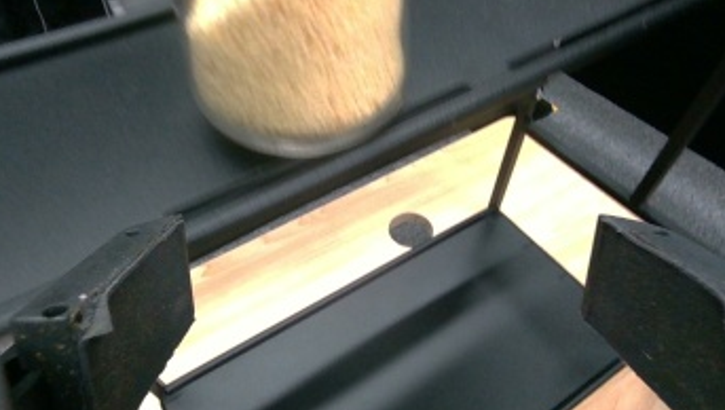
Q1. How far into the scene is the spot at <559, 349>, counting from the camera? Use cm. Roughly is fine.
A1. 40 cm

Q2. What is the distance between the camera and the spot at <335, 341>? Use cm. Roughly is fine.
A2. 40 cm

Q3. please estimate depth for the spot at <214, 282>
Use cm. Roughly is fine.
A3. 45 cm

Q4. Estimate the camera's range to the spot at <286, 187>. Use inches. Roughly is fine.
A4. 7 in

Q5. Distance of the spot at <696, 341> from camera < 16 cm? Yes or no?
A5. yes

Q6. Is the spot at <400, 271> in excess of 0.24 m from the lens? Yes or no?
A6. yes

